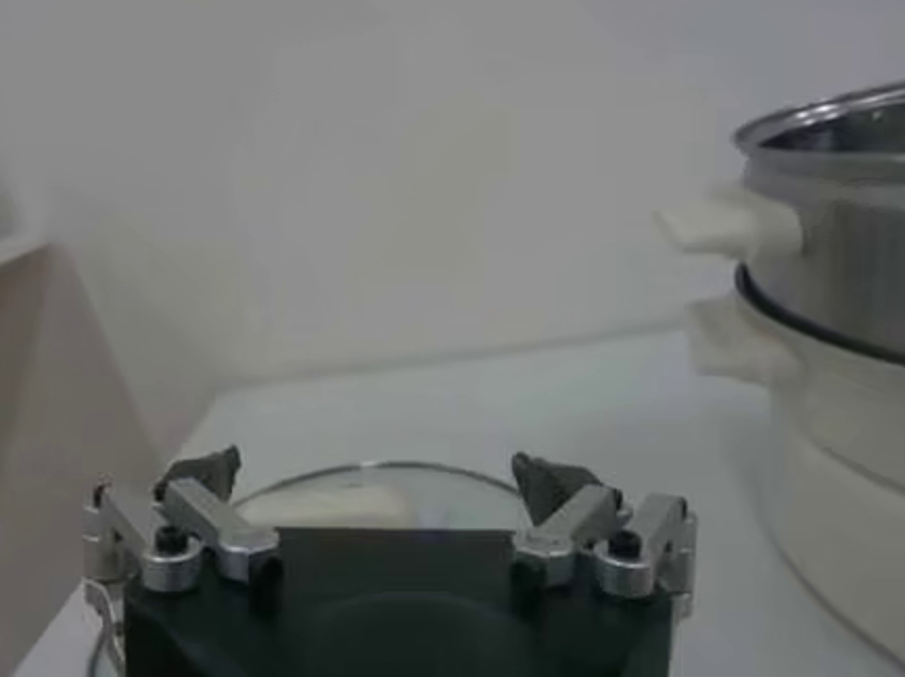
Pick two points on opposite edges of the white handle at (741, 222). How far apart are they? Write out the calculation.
Actual size: about 5.9 cm
Edge pixels: (657, 222), (799, 222)
Apparent size = 799 - 657 = 142 px
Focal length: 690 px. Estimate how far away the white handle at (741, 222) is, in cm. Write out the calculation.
Depth = focal length * actual size / apparent size = 690 * 5.9 / 142 = 28.7 cm
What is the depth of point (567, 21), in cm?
60.4
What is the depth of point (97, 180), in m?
0.72
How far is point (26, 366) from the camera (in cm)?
80.5
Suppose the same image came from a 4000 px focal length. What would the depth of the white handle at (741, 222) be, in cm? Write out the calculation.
Depth = focal length * actual size / apparent size = 4000 * 5.9 / 142 = 166.2 cm
